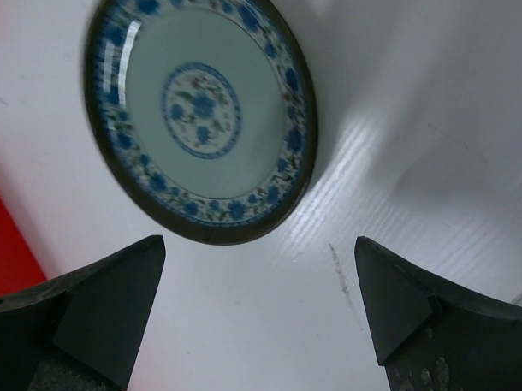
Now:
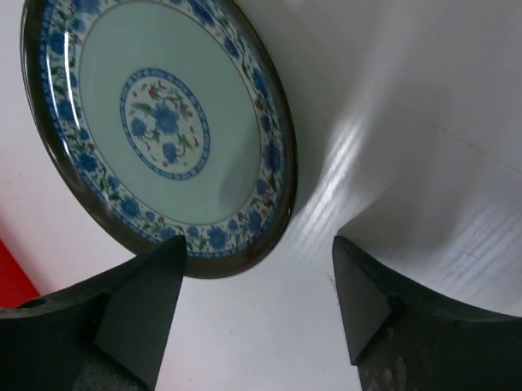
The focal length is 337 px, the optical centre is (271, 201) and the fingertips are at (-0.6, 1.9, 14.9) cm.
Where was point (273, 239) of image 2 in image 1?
[289, 208]
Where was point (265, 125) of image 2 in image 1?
[291, 113]
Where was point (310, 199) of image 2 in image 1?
[321, 177]
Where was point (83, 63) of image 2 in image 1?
[135, 55]
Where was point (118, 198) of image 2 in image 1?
[147, 174]
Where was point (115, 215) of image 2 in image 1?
[143, 189]
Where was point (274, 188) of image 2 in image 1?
[293, 166]
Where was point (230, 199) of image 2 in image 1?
[252, 176]
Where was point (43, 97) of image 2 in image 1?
[92, 81]
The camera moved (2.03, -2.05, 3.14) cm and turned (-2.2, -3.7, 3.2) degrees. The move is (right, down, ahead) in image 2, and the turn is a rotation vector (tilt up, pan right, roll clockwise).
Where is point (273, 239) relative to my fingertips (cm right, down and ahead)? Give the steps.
Match in image 1: (289, 208)
Lens distortion: small
With the camera's turn undone = (289, 208) rotated by (2.2, 3.7, -3.2) degrees = (311, 193)
Shift in y = 193 − 239 = -46 px
Pixels from centre = 193 − 201 = -8 px
Depth = (focal length × move down − pixels from centre × move ahead) ÷ shift = (337 × (-2.05) − (-8) × 3.14) ÷ (-46) = (-690.85 − (-25.12)) ÷ (-46) = -665.73 ÷ (-46) = 14.5 cm
Right of the camera = (x − centre x) × depth ÷ focal length = (273 − 271) × 14.5 ÷ 337 = 0.1 cm
Down from the camera = (y − centre y) × depth ÷ focal length = (239 − 201) × 14.5 ÷ 337 = 1.6 cm
Offset = (right, down, depth) − fingertips = (0.1, 1.6, 14.5) − (-0.6, 1.9, 14.9) = (0.7, -0.3, -0.4) cm
If I closed now, would that point be between the fingertips? yes
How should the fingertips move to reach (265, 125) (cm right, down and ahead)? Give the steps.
Match in image 1: (291, 113)
Lens distortion: small
With the camera's turn undone = (291, 113) rotated by (2.2, 3.7, -3.2) degrees = (308, 97)
Shift in x = 308 − 265 = 43 px
Pixels from centre = 308 − 271 = 37 px
Depth = (focal length × move right − pixels from centre × move ahead) ÷ shift = (337 × 2.03 − 37 × 3.14) ÷ 43 = (684.11 − 116.18) ÷ 43 = 567.93 ÷ 43 = 13.2 cm
Right of the camera = (x − centre x) × depth ÷ focal length = (265 − 271) × 13.2 ÷ 337 = -0.2 cm
Down from the camera = (y − centre y) × depth ÷ focal length = (125 − 201) × 13.2 ÷ 337 = -3.0 cm
Offset = (right, down, depth) − fingertips = (-0.2, -3.0, 13.2) − (-0.6, 1.9, 14.9) = (0.4, -4.9, -1.7) cm
If I closed now, would that point be between the fingertips? no
